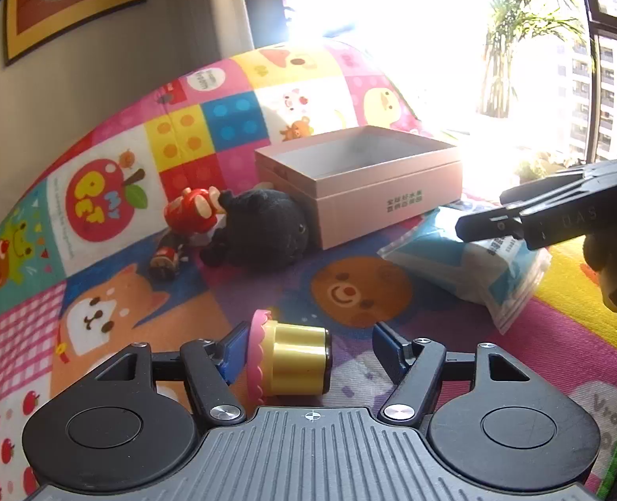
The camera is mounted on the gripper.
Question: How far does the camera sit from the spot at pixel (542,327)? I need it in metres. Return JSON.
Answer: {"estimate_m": 0.161}

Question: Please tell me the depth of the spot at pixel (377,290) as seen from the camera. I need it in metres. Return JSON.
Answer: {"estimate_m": 0.232}

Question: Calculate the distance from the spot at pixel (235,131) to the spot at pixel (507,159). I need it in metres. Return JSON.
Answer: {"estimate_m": 1.662}

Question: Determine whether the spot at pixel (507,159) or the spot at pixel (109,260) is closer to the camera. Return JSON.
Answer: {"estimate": "spot at pixel (109,260)"}

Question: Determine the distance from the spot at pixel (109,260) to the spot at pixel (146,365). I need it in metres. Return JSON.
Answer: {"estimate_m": 0.362}

